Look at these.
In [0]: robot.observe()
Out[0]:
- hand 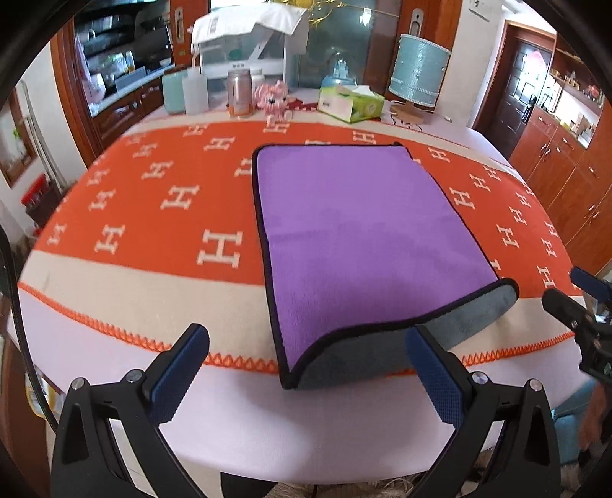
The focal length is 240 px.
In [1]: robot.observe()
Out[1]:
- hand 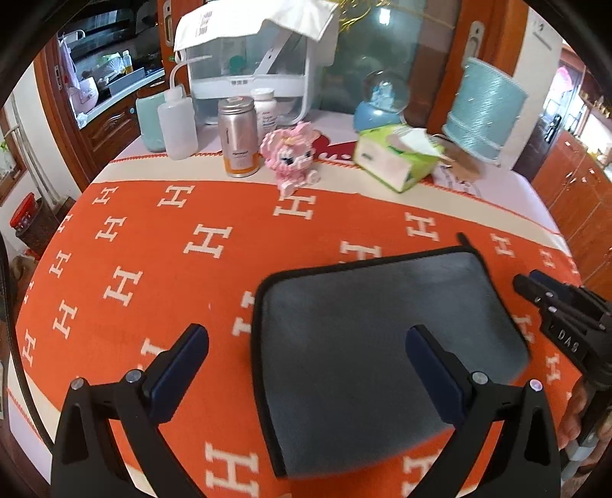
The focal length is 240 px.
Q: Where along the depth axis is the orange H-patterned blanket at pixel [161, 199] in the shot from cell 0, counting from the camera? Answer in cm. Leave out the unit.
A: 27.7
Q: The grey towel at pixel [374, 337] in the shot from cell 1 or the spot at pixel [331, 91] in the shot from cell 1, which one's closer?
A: grey towel at pixel [374, 337] in the shot from cell 1
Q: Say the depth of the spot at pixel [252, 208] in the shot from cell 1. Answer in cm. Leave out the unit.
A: 28.6
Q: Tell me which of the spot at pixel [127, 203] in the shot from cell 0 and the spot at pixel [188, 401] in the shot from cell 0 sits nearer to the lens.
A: spot at pixel [188, 401] in the shot from cell 0
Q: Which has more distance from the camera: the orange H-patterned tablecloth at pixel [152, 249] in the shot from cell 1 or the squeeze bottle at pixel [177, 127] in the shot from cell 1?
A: squeeze bottle
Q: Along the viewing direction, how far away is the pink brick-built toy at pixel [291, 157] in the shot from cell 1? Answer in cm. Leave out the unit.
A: 26.7
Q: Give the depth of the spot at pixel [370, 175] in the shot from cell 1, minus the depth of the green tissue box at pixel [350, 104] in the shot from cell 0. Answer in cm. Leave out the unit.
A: -6.0
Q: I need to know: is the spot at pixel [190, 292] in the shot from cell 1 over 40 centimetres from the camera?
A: No
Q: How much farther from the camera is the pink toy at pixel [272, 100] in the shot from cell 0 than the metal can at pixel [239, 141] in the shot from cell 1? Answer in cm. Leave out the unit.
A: 10.9
